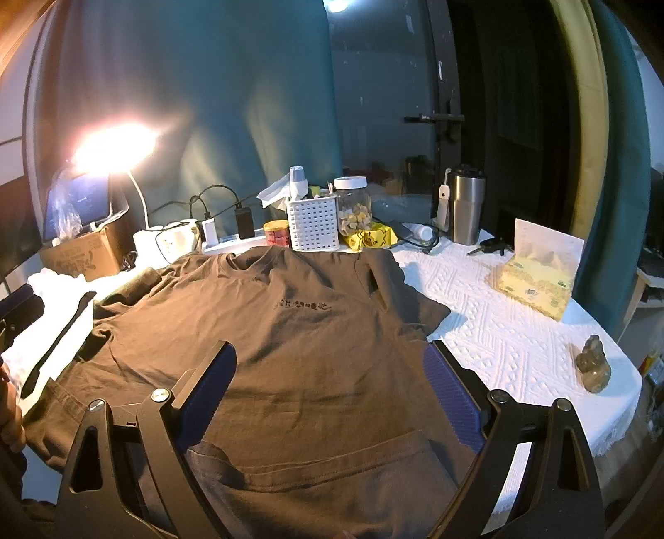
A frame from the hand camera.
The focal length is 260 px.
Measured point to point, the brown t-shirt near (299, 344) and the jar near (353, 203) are 0.304 m apart.
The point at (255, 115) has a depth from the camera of 0.433 m.
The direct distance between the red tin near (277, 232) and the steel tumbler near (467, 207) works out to 0.395 m.
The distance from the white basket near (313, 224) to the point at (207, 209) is 0.267 m.
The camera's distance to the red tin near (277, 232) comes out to 0.511 m.
